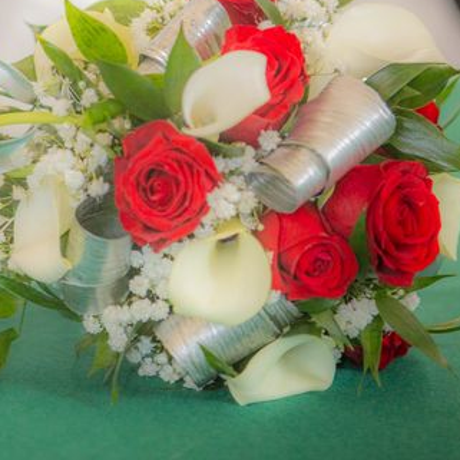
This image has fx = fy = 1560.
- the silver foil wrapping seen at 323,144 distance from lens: 0.646 m.
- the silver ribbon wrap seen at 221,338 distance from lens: 0.666 m.
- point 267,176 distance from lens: 0.646 m.
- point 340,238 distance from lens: 0.655 m.
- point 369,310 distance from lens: 0.663 m.
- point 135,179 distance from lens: 0.635 m.
